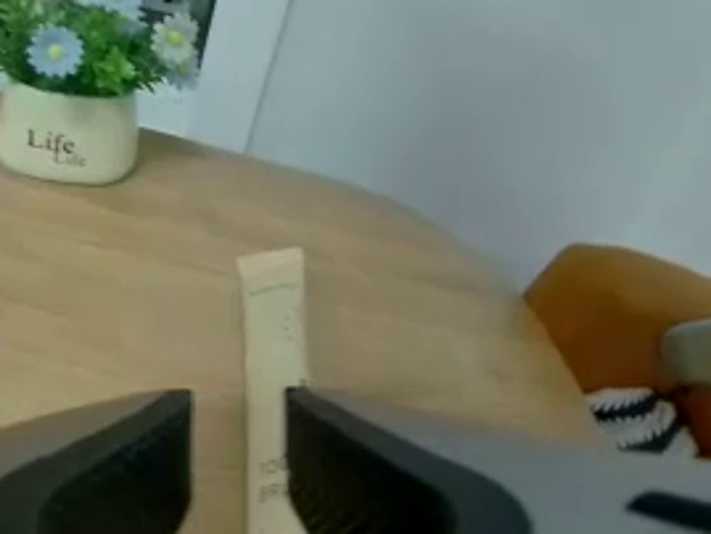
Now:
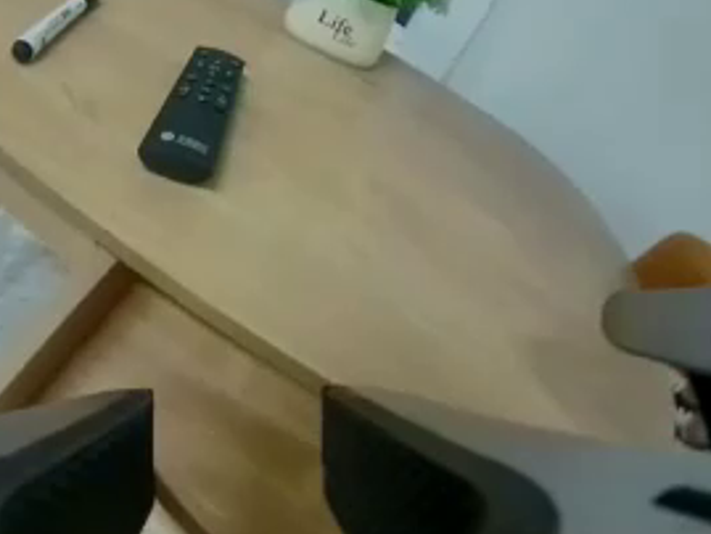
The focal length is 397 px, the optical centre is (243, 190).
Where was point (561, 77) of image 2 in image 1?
[384, 92]
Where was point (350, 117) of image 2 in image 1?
[70, 299]
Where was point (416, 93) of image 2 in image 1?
[204, 190]
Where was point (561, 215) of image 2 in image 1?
[422, 289]
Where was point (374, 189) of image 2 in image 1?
hidden
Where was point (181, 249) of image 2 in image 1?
out of view
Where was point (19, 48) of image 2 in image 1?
out of view
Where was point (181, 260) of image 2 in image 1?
out of view
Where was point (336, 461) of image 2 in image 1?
on the gripper
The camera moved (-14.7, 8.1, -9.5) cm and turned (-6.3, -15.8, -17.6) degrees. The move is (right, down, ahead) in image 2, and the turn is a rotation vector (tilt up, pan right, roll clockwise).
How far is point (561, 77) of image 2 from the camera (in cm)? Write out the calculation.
Same point in image 1: (384, 92)
Lens distortion: too large to triangulate
Depth by eye ≈ 55.1 cm
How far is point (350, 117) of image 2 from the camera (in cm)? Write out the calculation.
Same point in image 1: (70, 299)
Lens distortion: too large to triangulate
Depth by eye ≈ 34.9 cm
